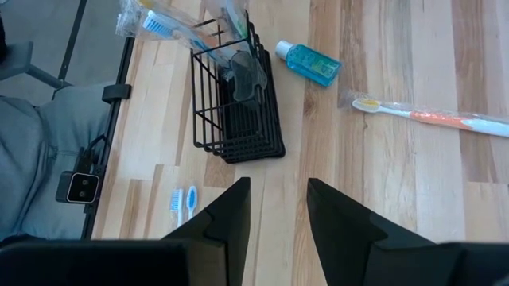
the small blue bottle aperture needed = 4 cm
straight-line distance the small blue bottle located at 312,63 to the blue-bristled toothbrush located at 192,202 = 25 cm
